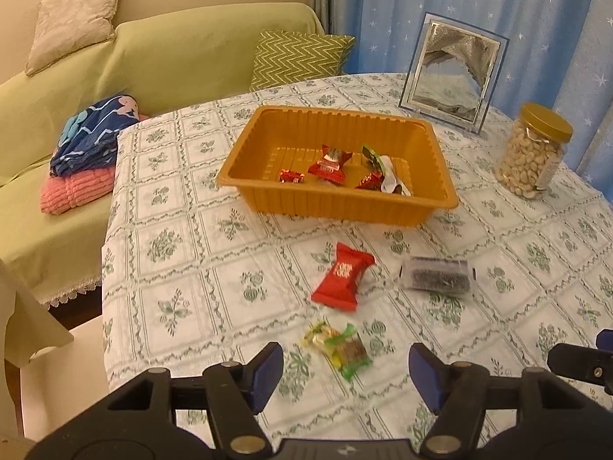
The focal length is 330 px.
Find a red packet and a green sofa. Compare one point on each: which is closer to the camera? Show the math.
Red packet: at (342, 278), depth ≈ 32.2 cm
Green sofa: at (86, 101), depth ≈ 93.6 cm
Depths: 32.2 < 93.6
Closer: red packet
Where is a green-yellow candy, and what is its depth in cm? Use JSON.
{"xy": [339, 348], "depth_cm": 27.9}
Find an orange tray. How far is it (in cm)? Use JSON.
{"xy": [261, 164], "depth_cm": 44.7}
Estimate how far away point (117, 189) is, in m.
0.42
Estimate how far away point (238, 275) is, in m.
0.34
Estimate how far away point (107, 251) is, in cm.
34.2
